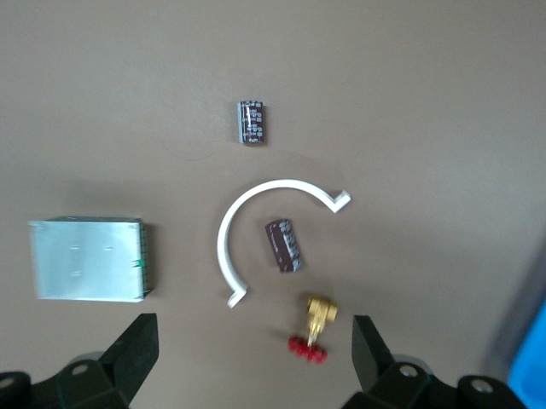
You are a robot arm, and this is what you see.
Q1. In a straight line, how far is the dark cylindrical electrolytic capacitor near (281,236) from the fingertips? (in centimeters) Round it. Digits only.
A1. 23

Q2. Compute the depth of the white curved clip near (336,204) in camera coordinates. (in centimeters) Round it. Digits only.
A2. 39

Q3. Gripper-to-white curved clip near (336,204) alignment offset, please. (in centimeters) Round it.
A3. 8 right, then 5 up

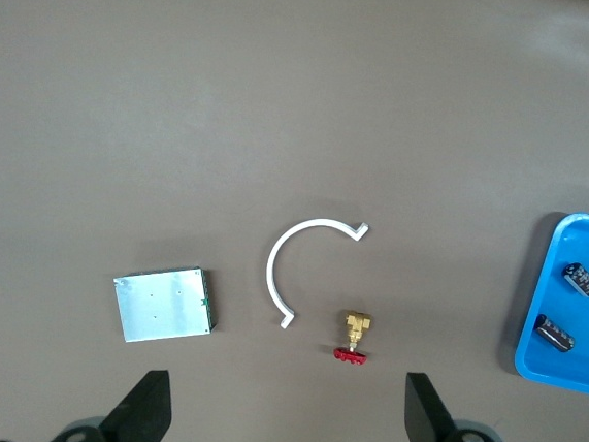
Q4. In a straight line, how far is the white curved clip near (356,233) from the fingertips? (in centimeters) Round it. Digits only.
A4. 44

